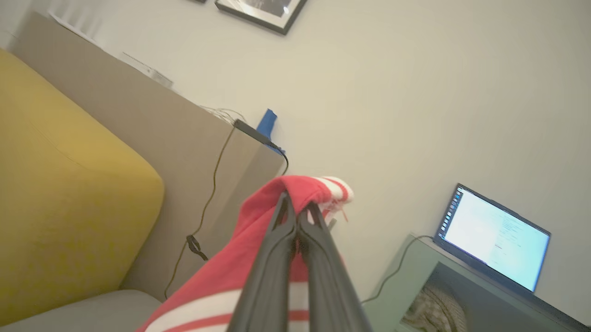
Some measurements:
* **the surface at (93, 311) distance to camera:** 49 centimeters
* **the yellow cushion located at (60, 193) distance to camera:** 44 centimeters
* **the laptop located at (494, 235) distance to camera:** 72 centimeters
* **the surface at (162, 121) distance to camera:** 75 centimeters
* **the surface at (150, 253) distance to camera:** 69 centimeters
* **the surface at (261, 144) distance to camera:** 67 centimeters
